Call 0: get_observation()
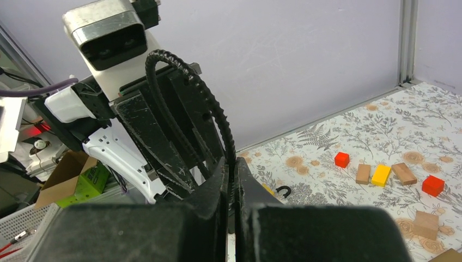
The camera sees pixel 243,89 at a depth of 74 cm.
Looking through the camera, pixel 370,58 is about 75 cm away.
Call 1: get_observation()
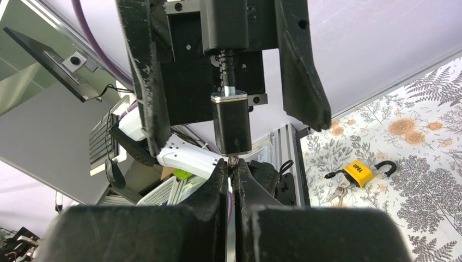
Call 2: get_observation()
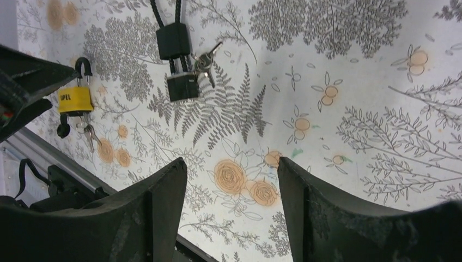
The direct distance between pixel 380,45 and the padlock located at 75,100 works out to 37 cm.
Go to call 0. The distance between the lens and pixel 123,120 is 17 cm.
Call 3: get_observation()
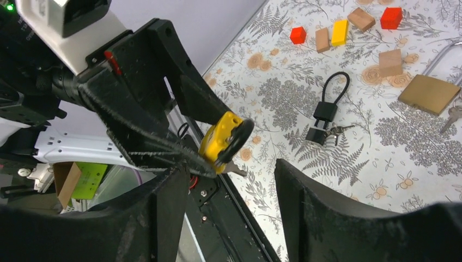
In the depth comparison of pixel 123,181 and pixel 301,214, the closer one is pixel 301,214.
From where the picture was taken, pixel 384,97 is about 38 cm away.
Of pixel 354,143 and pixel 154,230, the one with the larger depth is pixel 354,143.
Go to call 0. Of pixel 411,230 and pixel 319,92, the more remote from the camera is pixel 319,92.
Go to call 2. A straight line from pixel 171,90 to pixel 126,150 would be 14 cm long.
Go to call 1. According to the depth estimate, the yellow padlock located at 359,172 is 45 cm from the camera.
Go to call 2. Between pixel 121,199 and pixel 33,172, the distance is 55 cm.
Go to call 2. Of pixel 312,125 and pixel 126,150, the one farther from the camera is pixel 126,150.
